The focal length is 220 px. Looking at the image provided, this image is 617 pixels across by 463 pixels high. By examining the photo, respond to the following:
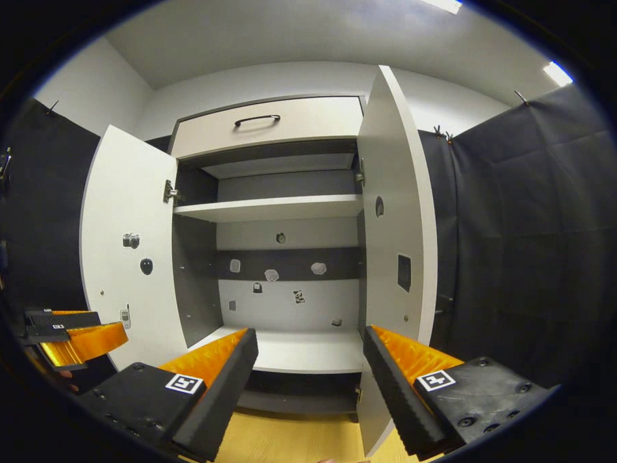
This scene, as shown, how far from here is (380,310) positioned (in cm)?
29.3

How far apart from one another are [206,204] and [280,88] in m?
1.09

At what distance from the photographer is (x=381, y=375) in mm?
90

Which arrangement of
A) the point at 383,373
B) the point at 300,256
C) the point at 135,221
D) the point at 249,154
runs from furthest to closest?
the point at 300,256, the point at 249,154, the point at 135,221, the point at 383,373

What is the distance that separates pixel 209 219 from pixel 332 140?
1.395ft

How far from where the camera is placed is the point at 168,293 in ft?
1.33

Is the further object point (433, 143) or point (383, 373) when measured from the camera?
point (433, 143)

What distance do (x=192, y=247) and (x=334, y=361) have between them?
0.50 meters

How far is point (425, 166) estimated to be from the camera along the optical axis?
16.8 cm

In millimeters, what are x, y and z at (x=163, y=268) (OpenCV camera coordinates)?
(-323, 94, 401)

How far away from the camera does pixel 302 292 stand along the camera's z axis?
690mm

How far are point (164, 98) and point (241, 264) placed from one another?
1621 millimetres

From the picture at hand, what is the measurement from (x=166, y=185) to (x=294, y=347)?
0.57 m

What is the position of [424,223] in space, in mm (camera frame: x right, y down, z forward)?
(97, -8, 164)

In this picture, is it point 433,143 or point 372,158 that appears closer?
point 372,158

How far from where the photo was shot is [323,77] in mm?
1048

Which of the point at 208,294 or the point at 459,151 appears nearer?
the point at 208,294

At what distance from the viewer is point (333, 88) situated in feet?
3.38

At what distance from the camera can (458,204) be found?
2.859 ft

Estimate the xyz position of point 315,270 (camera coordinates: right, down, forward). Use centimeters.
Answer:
(2.3, 14.3, 69.4)

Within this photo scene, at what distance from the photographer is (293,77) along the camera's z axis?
1056mm

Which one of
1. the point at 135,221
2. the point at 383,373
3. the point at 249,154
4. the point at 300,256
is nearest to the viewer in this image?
the point at 383,373

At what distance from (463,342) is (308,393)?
2.426ft
